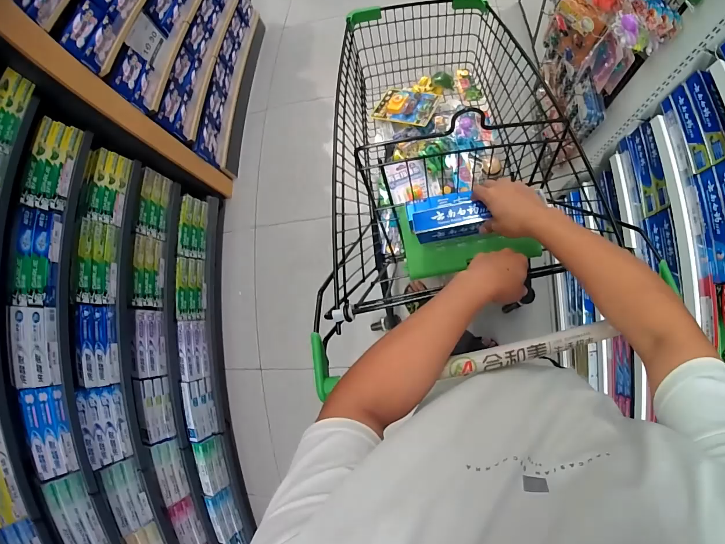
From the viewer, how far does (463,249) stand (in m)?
0.649

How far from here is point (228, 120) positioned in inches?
57.99

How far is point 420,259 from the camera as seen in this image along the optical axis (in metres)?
0.645

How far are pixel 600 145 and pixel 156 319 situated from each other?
156.2 centimetres

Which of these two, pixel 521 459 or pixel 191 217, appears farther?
pixel 191 217

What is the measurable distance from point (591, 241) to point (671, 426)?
0.722 feet

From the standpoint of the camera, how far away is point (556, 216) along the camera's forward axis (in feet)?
1.280

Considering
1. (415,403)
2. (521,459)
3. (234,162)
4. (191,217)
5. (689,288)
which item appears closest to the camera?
(521,459)

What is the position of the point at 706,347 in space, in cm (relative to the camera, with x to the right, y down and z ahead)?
(30.4, 6.8, 20.2)

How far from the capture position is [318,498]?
0.221 metres

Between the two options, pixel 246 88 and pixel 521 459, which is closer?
pixel 521 459

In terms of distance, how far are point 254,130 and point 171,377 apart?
3.811 ft

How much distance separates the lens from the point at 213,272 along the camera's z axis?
1450 millimetres

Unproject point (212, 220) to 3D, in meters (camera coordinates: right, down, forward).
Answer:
(-0.672, -0.226, 1.466)

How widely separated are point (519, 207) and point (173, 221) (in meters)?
1.250

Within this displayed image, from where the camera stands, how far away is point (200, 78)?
47.25 inches

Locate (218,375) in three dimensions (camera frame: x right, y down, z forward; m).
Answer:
(-0.649, 0.429, 1.428)

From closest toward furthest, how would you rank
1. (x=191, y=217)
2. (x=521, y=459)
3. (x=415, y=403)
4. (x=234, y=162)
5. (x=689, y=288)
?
(x=521, y=459) < (x=415, y=403) < (x=689, y=288) < (x=191, y=217) < (x=234, y=162)

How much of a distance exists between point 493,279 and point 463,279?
3.9 centimetres

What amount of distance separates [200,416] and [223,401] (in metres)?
0.175

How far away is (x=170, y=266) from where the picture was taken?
121.9cm

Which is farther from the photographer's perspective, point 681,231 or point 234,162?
point 234,162

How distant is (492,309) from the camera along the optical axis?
1.243 m
